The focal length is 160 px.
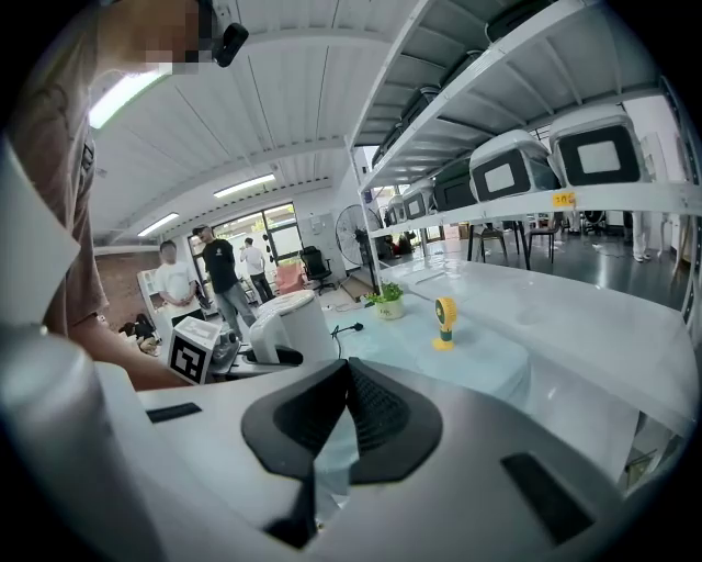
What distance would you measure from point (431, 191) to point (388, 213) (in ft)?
2.098

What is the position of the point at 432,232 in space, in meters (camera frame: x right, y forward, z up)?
(2.855, 5.326, 1.573)

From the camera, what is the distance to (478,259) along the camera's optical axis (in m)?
2.091

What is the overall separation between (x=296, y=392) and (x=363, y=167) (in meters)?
5.616

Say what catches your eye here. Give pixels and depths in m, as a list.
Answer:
- kettle [292,325]: 0.301 m

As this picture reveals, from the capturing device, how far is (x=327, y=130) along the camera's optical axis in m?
2.184

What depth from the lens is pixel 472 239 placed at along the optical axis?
163.3 centimetres

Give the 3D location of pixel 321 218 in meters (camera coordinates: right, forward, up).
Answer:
(-0.752, 4.144, 1.519)

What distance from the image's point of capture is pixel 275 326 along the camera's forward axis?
27.2 centimetres

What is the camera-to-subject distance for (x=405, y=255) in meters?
4.777

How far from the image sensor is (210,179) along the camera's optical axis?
2.109m

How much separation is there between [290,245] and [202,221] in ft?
8.487

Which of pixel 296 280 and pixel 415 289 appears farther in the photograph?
pixel 296 280

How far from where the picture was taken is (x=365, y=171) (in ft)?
14.961

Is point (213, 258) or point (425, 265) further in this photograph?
point (213, 258)

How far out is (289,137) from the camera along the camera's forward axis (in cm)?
211.1

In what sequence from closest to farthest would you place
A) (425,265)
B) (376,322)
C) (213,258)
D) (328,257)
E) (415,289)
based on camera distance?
1. (376,322)
2. (415,289)
3. (425,265)
4. (213,258)
5. (328,257)

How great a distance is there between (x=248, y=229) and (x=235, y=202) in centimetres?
85.4
